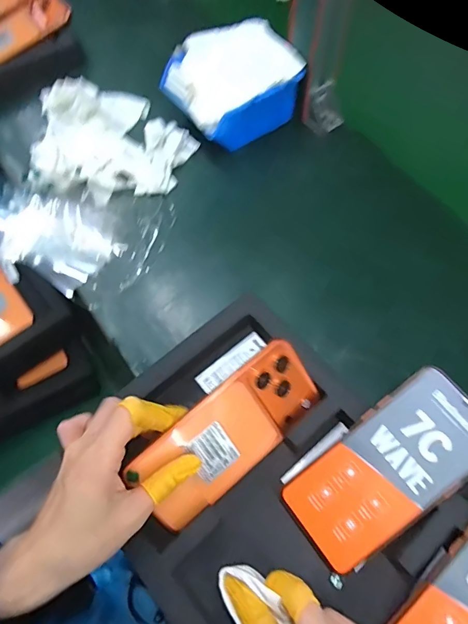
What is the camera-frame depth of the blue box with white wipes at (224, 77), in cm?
50.7
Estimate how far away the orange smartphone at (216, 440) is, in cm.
32.8
